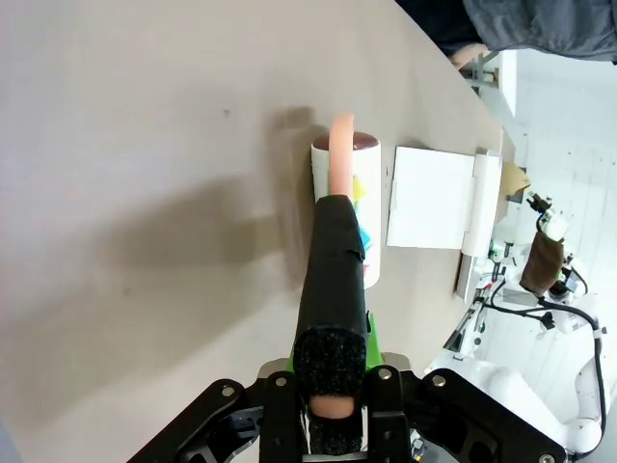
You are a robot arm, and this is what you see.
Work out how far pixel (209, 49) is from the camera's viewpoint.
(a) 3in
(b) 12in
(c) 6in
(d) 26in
c
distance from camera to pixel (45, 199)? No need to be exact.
4in
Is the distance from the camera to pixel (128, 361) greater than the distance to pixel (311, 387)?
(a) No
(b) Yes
b
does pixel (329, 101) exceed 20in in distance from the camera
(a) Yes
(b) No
b
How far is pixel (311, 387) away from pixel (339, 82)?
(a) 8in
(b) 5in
a
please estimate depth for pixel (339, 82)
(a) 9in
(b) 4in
a
